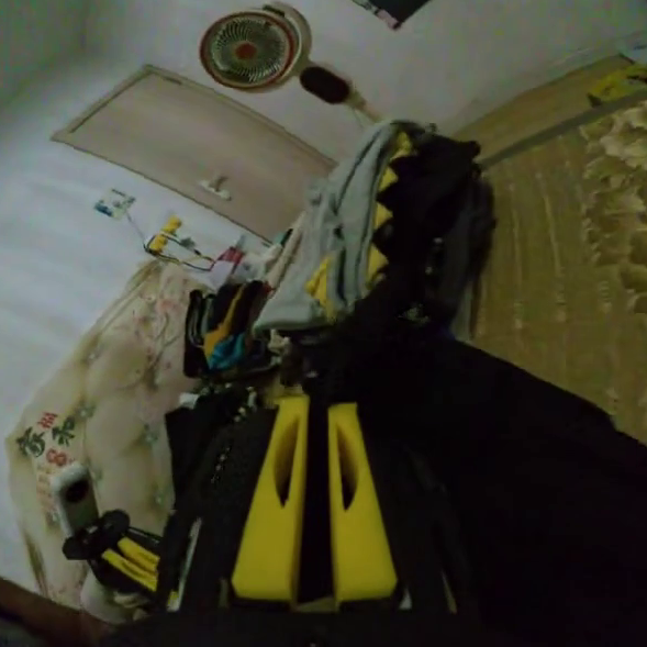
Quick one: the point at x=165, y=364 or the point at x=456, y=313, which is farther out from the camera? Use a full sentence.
Of the pair the point at x=456, y=313 and the point at x=165, y=364, the one farther out is the point at x=165, y=364.
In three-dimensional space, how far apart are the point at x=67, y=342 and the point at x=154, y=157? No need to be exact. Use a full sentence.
In the real scene, the point at x=67, y=342 and the point at x=154, y=157 are separated by 1.2m, point to point.
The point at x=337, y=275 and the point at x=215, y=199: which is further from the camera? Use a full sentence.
Of the point at x=337, y=275 and the point at x=215, y=199, the one with the larger depth is the point at x=215, y=199.
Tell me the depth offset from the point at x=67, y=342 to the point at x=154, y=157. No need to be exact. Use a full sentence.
Along the optical axis, the point at x=154, y=157 is offset behind the point at x=67, y=342 by 0.5m.
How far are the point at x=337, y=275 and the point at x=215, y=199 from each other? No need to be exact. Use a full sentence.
The estimated distance from the point at x=215, y=199 to the point at x=337, y=275 is 1.8m.
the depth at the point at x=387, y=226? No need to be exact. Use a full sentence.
In camera coordinates, the point at x=387, y=226 has a depth of 0.3m.
